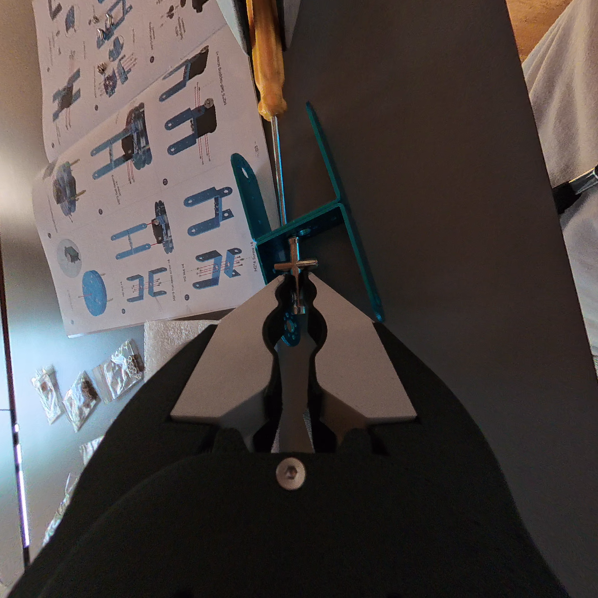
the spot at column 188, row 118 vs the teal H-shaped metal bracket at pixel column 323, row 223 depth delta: 4.7 centimeters
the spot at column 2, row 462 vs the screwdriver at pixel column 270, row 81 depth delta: 22.2 centimeters
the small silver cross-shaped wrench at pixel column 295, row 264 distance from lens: 14.6 centimeters
